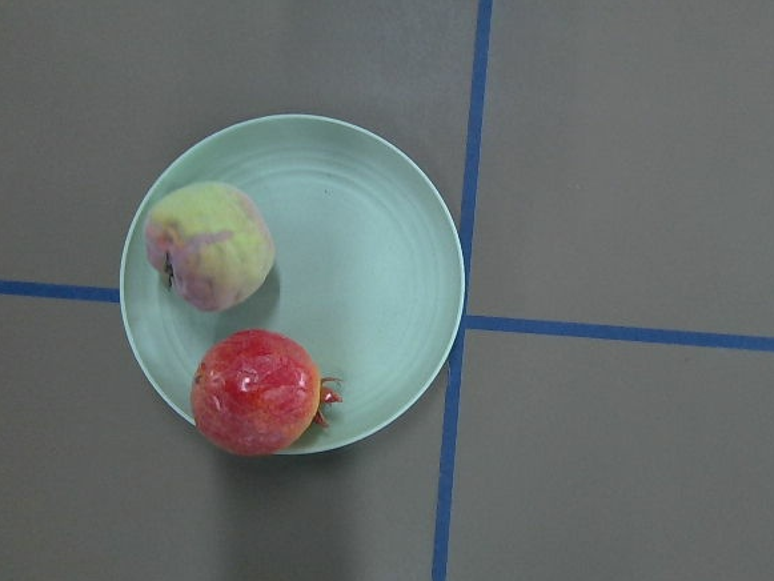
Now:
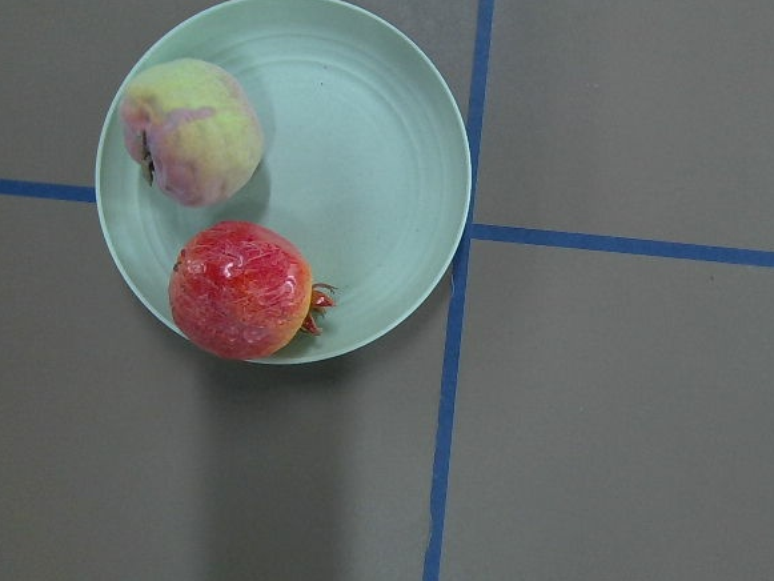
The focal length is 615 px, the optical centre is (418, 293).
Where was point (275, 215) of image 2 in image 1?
[284, 312]
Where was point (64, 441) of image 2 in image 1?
[92, 526]
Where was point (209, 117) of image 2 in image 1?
[227, 239]
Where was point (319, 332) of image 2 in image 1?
[327, 424]
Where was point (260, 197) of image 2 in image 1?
[270, 297]
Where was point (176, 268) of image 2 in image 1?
[197, 380]
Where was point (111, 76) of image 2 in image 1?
[131, 185]
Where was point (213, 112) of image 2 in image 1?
[231, 234]
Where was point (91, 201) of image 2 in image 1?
[113, 302]
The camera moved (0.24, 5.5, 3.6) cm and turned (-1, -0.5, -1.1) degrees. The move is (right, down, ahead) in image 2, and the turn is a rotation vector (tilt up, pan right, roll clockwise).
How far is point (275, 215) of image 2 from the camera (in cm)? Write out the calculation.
In image 1: (284, 312)
Lens distortion: small
Corrected for the turn = (284, 312) rotated by (1, 0.5, 1.1) degrees = (289, 299)
Shift in y = 299 - 215 = 84 px
Pixels from centre = 299 - 293 = 6 px
Depth = (focal length × move down - pixels from centre × move ahead) / shift = (615 × 5.5 - 6 × 3.6) / 84 = (3382.5 - 21.6) / 84 = 3360.9 / 84 = 40.0 cm
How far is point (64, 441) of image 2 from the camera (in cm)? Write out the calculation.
In image 1: (92, 526)
Lens distortion: small
Corrected for the turn = (92, 526) rotated by (1, 0.5, 1.1) degrees = (97, 507)
Shift in y = 507 - 441 = 66 px
Pixels from centre = 507 - 293 = 214 px
Depth = (focal length × move down - pixels from centre × move ahead) / shift = (615 × 5.5 - 214 × 3.6) / 66 = (3382.5 - 770.4) / 66 = 2612.1 / 66 = 39.6 cm
